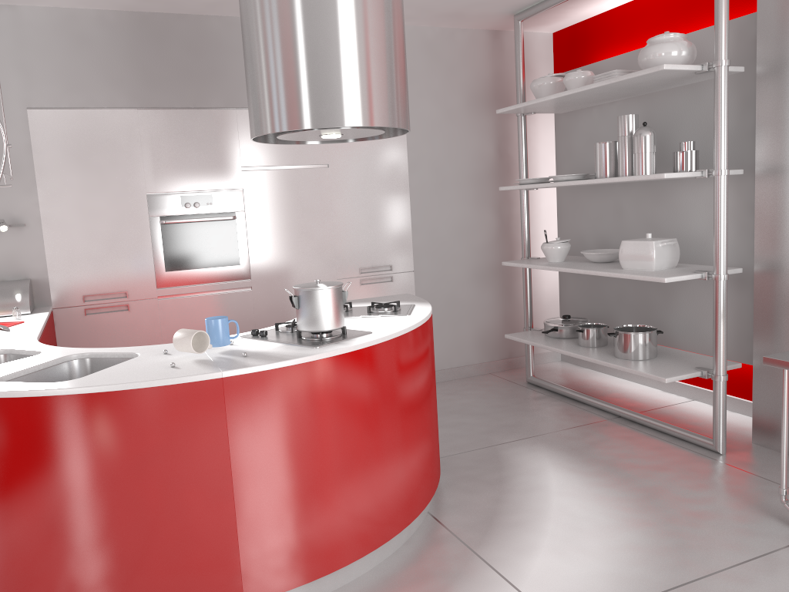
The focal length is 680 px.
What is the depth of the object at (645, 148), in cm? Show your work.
Opposite edges: (644, 121), (644, 175)
True span ≈ 27.9 cm
Apparent span = 175 - 121 = 54 px
Depth = focal length * true span / apparent span = 680 * 27.9 / 54 = 351.3 cm
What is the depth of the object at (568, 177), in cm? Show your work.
Opposite edges: (549, 178), (593, 176)
True span ≈ 27.4 cm
Apparent span = sqrt((593 - 549)^2 + (178 - 176)^2) = 44 px
Depth = focal length * true span / apparent span = 680 * 27.4 / 44 = 423.5 cm
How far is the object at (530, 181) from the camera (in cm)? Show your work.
Opposite edges: (517, 182), (549, 180)
True span ≈ 21.5 cm
Apparent span = sqrt((549 - 517)^2 + (182 - 180)^2) = 32 px
Depth = focal length * true span / apparent span = 680 * 21.5 / 32 = 456.9 cm
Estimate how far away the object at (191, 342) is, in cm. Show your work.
Opposite edges: (172, 341), (211, 345)
True span ≈ 13.4 cm
Apparent span = sqrt((211 - 172)^2 + (345 - 341)^2) = 39 px
Depth = focal length * true span / apparent span = 680 * 13.4 / 39 = 233.6 cm
